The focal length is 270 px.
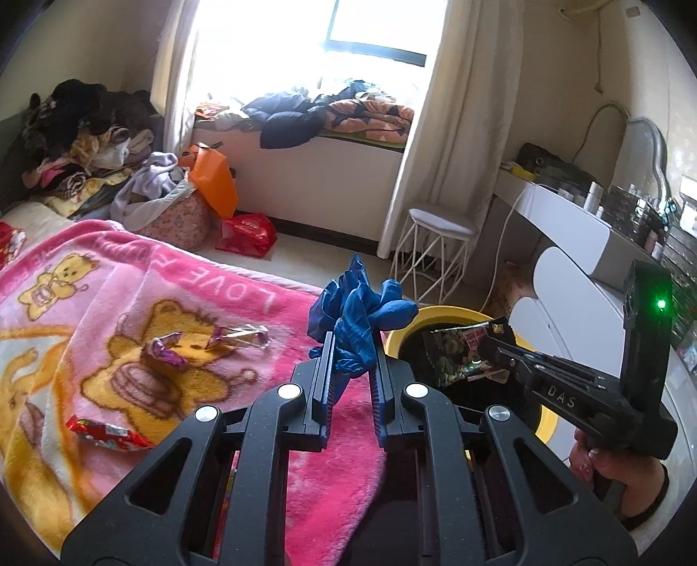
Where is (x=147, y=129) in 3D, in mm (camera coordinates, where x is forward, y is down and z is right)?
(1158, -951, -1290)

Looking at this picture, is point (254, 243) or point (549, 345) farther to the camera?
point (254, 243)

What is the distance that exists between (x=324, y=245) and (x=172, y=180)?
99.4 cm

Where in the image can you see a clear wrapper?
(244, 338)

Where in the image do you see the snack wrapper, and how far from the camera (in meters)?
(462, 355), 0.205 meters

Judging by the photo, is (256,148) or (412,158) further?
(256,148)

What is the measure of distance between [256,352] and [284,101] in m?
1.508

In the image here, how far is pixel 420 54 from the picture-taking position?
4.836ft

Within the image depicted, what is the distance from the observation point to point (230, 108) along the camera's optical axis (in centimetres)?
141.1

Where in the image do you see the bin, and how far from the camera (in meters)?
(429, 315), 0.387 meters

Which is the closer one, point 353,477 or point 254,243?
point 353,477

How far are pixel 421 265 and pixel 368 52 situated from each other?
169.2 cm

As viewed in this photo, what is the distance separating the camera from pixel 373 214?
1.508 metres

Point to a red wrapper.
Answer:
(105,433)

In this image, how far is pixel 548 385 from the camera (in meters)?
0.110

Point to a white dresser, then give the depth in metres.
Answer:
(575, 244), 0.540 metres

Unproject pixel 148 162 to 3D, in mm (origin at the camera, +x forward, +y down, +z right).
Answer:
(1039, -615, -1068)

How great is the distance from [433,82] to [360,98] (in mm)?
463

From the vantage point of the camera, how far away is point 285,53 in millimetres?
1597

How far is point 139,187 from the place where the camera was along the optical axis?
1005 millimetres

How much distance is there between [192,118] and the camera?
133.5 centimetres

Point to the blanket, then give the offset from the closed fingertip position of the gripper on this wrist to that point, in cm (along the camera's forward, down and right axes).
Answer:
(196,279), offset (23.6, -3.1, -23.3)

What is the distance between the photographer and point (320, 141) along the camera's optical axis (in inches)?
52.42
